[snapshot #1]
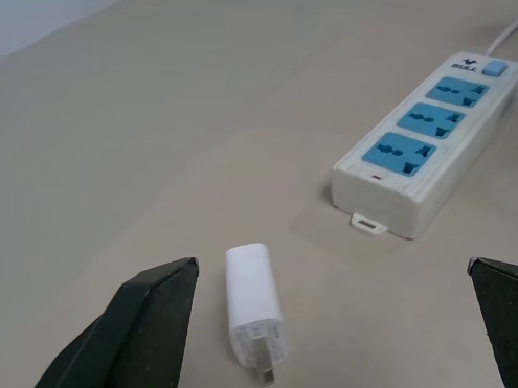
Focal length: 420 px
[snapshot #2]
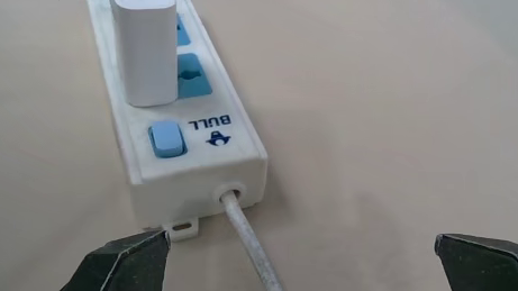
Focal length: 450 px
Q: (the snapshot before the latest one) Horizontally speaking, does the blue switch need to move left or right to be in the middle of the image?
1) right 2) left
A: 2
